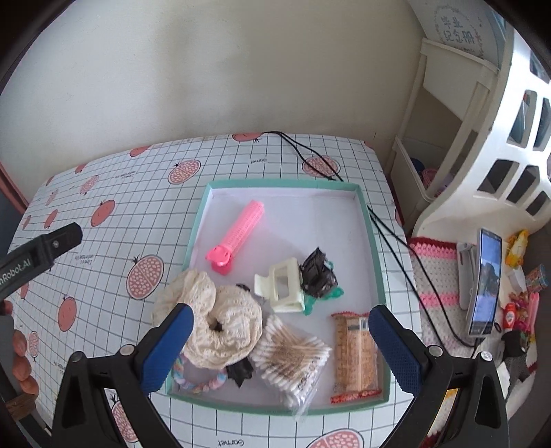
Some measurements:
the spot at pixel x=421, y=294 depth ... 0.246 meters.
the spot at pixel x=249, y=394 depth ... 0.183 meters.
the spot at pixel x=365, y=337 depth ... 0.192 meters.
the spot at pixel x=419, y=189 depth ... 0.329 meters.
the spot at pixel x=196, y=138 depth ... 0.418 meters.
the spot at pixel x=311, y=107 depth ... 0.406 meters.
